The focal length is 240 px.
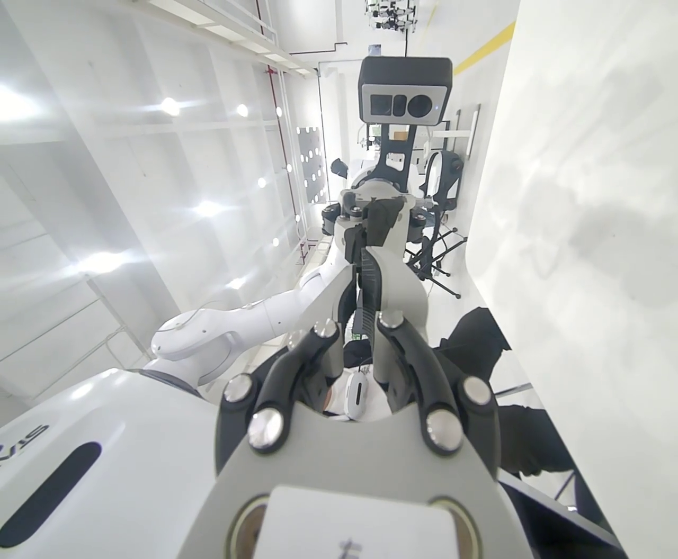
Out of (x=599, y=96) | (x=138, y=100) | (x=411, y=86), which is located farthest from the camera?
(x=138, y=100)

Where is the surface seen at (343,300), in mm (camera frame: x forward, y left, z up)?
(102, 7, -17)

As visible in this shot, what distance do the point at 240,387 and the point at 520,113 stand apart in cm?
43.1

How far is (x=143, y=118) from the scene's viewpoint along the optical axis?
11.514 feet

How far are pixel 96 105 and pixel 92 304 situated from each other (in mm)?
2572

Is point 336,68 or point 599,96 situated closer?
point 599,96

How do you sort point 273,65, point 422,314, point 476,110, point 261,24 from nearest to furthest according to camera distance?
point 422,314
point 476,110
point 261,24
point 273,65

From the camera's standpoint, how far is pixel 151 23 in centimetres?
350.0

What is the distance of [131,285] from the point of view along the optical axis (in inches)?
139.37

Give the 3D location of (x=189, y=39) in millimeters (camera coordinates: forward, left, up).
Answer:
(4033, 2915, 3796)

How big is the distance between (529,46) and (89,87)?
4.871 metres

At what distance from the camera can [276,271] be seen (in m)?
6.427

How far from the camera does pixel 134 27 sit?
10.903 ft

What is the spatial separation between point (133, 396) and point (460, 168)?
2951 millimetres

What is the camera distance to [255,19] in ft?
16.308

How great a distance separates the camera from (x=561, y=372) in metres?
0.228

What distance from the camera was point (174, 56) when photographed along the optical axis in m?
3.840

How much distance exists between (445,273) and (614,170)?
3079 mm

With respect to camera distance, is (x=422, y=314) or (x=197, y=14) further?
(x=197, y=14)

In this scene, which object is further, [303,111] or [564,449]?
[303,111]

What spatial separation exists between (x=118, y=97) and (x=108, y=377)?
479.8 cm

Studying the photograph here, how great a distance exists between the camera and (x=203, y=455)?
0.287m

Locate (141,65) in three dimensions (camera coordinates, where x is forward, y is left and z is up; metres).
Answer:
(3.454, 3.201, 2.875)
